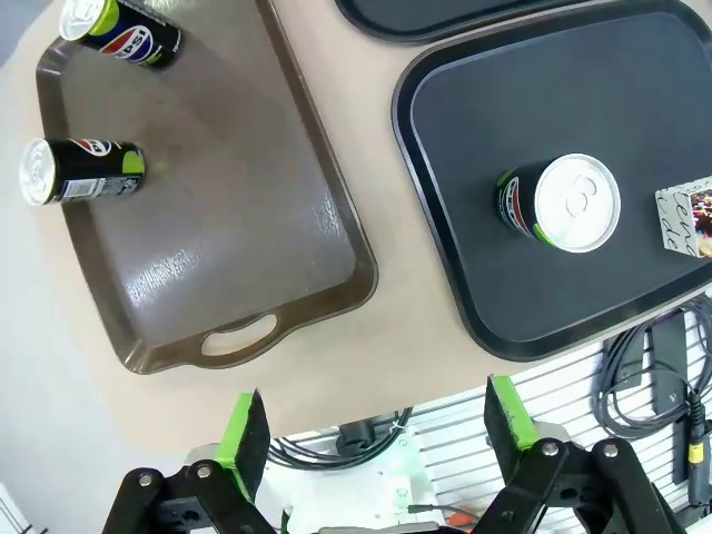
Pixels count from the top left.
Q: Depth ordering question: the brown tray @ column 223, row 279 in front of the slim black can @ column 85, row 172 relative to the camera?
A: no
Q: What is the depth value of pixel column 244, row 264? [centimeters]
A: It's about 34 centimeters away.
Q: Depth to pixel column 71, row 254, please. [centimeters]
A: It's roughly 37 centimeters from the lens.
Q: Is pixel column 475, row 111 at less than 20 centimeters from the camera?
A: no
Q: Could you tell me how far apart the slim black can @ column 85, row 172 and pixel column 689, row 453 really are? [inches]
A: approx 34 inches
